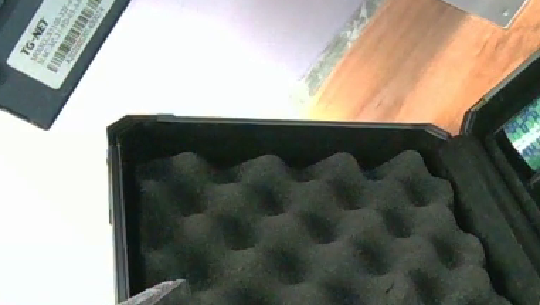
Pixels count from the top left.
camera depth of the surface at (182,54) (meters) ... 0.640
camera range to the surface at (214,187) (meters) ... 0.355
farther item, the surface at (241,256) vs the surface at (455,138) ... surface at (455,138)
